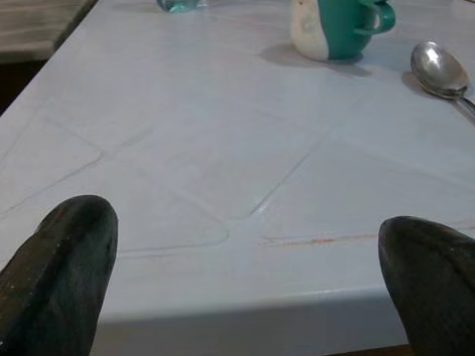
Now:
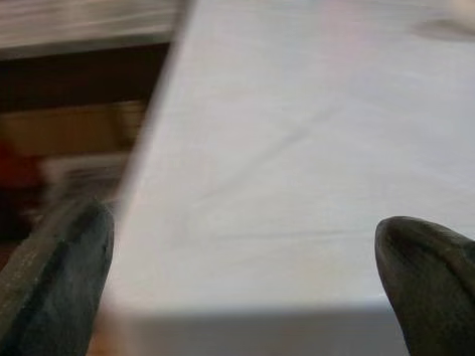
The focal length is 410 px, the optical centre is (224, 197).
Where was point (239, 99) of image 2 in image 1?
[60, 126]
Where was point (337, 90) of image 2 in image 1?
[156, 116]
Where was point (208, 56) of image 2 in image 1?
[61, 79]
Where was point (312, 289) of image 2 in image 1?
out of view
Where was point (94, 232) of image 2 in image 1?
on the gripper
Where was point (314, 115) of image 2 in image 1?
[118, 143]
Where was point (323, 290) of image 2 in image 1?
hidden
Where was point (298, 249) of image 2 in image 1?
hidden
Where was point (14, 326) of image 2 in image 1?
on the gripper
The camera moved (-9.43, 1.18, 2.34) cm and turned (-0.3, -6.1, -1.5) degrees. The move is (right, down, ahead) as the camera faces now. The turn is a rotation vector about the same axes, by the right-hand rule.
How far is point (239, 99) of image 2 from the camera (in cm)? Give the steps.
Match in image 1: (60, 126)
Lens distortion: small
With the camera's turn undone = (60, 126) rotated by (0.3, 6.1, 1.5) degrees = (110, 123)
Shift in x = 110 − 239 = -129 px
Pixels from centre = 110 − 224 = -114 px
Depth = (focal length × move right − pixels from centre × move ahead) ÷ shift = (410 × (-9.43) − (-114) × 2.34) ÷ (-129) = (-3866.3 − (-266.76)) ÷ (-129) = -3599.54 ÷ (-129) = 27.9 cm
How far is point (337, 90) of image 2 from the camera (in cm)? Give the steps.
Match in image 1: (156, 116)
Lens distortion: small
With the camera's turn undone = (156, 116) rotated by (0.3, 6.1, 1.5) degrees = (202, 114)
Shift in x = 202 − 337 = -135 px
Pixels from centre = 202 − 224 = -22 px
Depth = (focal length × move right − pixels from centre × move ahead) ÷ shift = (410 × (-9.43) − (-22) × 2.34) ÷ (-135) = (-3866.3 − (-51.48)) ÷ (-135) = -3814.82 ÷ (-135) = 28.3 cm
